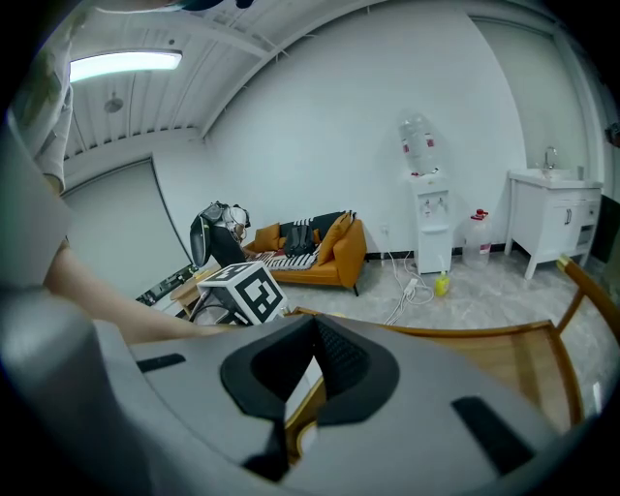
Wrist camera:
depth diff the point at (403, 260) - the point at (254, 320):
4.3ft
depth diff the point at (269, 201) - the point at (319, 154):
2.0ft
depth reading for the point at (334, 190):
5.0ft
